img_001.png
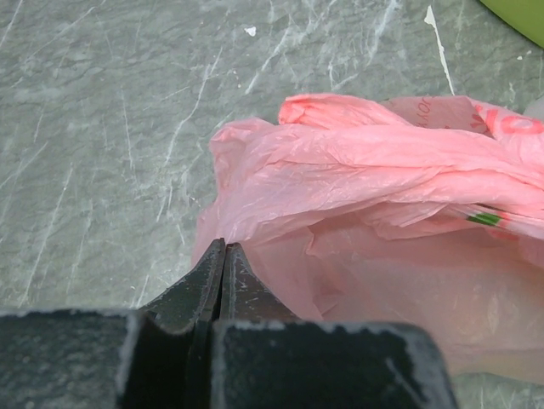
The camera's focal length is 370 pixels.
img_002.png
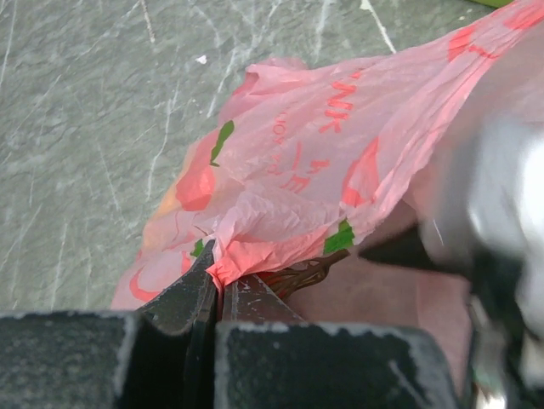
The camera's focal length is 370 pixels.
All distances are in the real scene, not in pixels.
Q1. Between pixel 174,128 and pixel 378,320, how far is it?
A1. I get 26.7 centimetres.

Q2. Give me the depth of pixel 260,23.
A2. 39.2 centimetres from the camera.

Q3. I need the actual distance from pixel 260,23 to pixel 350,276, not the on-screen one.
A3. About 27.6 centimetres, straight-line.

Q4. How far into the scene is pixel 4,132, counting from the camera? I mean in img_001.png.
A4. It's about 35.1 centimetres away.

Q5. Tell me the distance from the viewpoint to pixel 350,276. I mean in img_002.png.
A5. I'd say 32.2 centimetres.

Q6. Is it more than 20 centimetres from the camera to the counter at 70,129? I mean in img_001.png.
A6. yep

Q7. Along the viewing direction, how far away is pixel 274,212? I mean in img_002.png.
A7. Somewhere near 12.7 centimetres.

